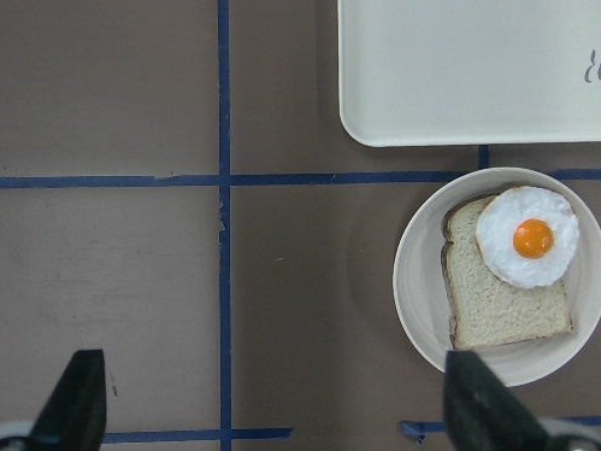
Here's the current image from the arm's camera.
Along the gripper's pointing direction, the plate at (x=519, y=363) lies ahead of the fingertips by 334 mm.
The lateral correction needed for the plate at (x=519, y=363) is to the right.
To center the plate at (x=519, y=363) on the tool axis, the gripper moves 252 mm right and 163 mm down.
